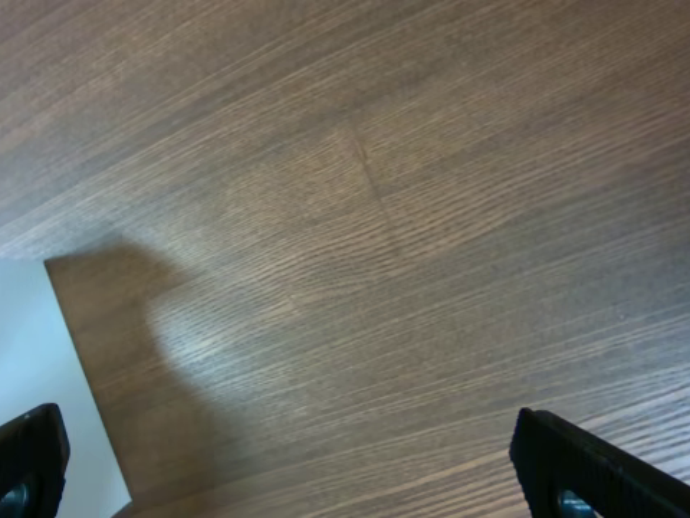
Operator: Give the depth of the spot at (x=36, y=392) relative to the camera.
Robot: 27.0 cm
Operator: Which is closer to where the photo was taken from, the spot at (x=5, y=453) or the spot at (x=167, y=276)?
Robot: the spot at (x=5, y=453)
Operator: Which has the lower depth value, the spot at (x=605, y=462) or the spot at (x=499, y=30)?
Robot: the spot at (x=605, y=462)
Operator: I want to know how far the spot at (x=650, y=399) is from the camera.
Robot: 27.4 cm
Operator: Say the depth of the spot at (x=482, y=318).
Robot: 28.6 cm
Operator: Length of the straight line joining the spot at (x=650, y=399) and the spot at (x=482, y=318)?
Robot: 9.8 cm
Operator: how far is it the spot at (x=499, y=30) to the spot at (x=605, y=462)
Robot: 28.0 cm
